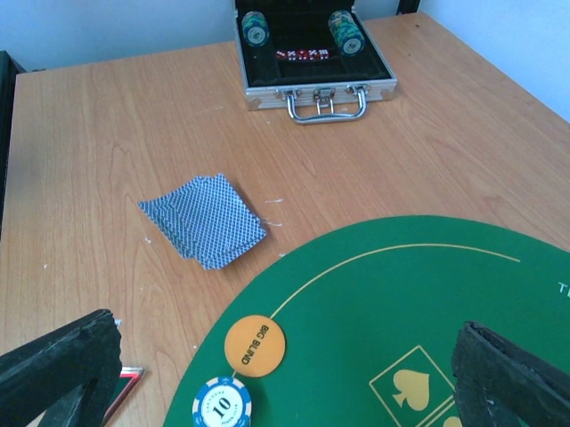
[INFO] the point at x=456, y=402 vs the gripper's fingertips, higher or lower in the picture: lower
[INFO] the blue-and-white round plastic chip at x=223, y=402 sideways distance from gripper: left by 4.5cm
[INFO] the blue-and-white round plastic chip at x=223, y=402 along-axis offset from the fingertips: 8.0cm
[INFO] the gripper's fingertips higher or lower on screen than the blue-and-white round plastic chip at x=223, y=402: higher
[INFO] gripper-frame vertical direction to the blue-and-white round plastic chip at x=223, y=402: down
